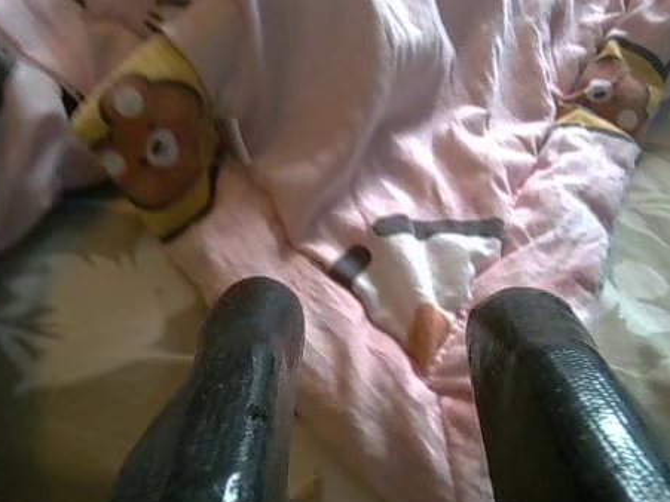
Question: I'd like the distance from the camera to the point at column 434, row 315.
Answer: About 21.5 cm

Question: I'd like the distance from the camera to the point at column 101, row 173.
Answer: About 24.3 cm

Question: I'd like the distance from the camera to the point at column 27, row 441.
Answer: About 22.5 cm

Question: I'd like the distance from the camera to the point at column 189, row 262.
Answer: About 22.5 cm

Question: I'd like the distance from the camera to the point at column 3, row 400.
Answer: About 22.2 cm

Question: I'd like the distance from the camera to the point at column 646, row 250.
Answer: About 25.5 cm

